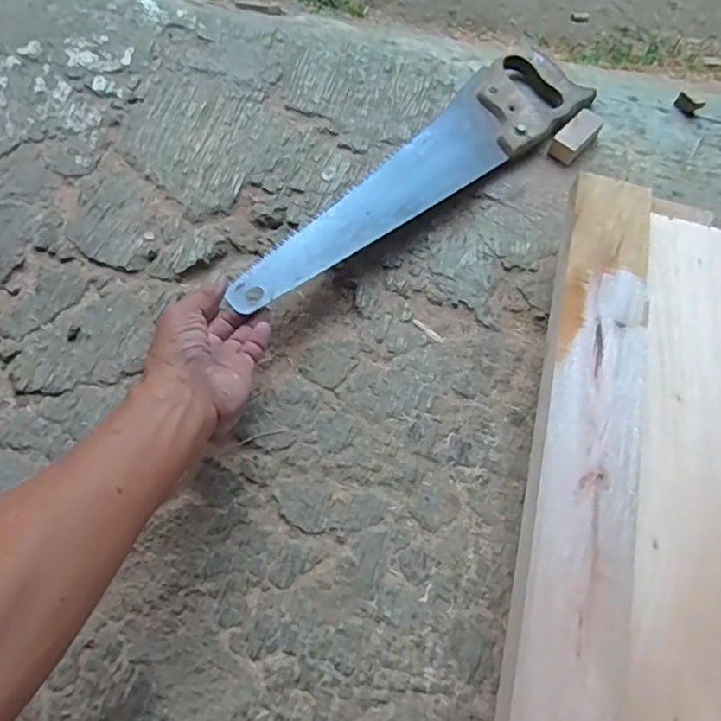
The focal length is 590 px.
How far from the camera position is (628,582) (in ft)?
1.304

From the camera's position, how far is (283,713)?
17.39 inches

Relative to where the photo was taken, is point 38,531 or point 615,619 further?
point 615,619

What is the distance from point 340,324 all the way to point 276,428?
127 millimetres

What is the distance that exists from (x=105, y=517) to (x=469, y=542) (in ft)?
0.992

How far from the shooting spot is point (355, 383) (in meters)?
0.560

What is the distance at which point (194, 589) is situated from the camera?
1.562 ft

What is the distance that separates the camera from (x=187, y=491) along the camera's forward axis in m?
0.508

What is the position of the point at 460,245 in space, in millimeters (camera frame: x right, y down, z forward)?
(107, -124, 629)

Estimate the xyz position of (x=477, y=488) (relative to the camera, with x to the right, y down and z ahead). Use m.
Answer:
(0.104, 0.113, 0.521)

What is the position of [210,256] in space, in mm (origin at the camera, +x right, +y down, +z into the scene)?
(-156, -109, 613)

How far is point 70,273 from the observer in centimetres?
59.0

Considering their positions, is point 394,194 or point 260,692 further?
point 394,194

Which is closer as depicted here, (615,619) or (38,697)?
(615,619)

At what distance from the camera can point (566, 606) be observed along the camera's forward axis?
0.389m

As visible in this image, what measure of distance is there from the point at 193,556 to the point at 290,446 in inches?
4.78

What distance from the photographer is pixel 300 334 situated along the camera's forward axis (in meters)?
0.598

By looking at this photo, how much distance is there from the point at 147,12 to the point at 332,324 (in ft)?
1.648

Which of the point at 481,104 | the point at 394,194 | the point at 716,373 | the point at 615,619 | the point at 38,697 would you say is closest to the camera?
the point at 615,619

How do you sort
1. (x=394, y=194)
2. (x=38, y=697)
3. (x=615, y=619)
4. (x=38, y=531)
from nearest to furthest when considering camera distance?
(x=38, y=531)
(x=615, y=619)
(x=38, y=697)
(x=394, y=194)

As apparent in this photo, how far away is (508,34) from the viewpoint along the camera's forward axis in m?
0.940

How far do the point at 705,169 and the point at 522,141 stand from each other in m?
0.227

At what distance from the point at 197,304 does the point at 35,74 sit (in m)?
0.454
